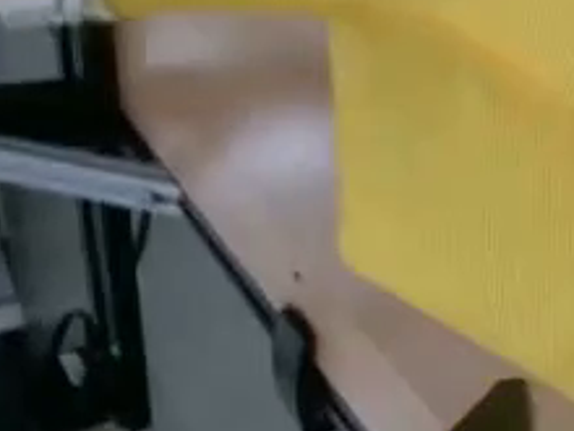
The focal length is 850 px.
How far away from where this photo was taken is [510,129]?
212mm

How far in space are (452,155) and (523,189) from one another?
1.27 inches

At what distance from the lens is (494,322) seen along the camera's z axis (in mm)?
237

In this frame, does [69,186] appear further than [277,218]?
Yes

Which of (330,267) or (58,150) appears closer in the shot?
(330,267)

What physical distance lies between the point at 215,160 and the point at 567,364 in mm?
261

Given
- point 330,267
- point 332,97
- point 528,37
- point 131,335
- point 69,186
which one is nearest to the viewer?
point 528,37

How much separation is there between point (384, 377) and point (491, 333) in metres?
0.083

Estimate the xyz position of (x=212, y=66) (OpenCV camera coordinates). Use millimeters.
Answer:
(-32, -69, 418)

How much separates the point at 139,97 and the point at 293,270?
0.206 metres

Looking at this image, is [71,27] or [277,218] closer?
[277,218]

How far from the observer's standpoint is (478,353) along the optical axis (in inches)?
9.91

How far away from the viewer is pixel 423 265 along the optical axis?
0.876ft

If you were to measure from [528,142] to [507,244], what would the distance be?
1.24 inches

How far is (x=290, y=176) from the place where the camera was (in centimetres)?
35.6

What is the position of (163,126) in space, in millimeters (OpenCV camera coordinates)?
(-66, -49, 507)

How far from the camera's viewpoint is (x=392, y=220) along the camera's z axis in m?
0.279

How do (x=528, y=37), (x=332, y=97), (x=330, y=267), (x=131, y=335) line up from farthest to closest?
1. (x=131, y=335)
2. (x=330, y=267)
3. (x=332, y=97)
4. (x=528, y=37)

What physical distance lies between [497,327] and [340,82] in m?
0.103

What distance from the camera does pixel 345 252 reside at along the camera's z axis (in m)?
0.314

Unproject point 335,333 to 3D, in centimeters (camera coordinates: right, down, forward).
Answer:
(2.0, 4.8, 34.8)

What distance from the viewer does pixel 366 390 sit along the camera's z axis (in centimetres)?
33.2

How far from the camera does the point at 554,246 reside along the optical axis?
20.5cm
